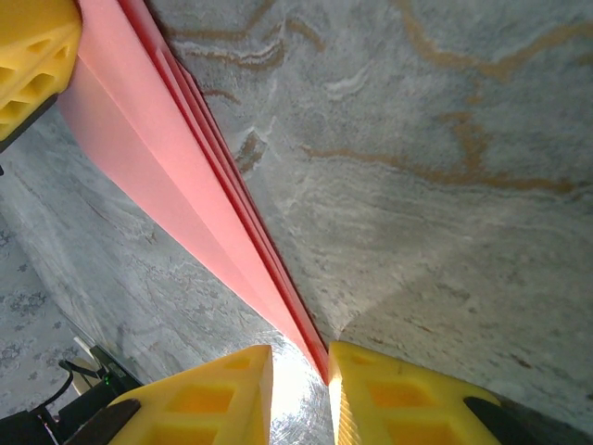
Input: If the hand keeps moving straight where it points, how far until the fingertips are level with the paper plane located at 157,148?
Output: 3.7 cm
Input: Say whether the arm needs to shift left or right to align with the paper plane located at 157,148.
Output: left
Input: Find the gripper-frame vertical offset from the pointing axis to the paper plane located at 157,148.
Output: 4.6 cm up
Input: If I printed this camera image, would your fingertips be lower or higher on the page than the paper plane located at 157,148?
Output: lower
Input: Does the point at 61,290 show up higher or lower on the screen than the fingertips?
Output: higher
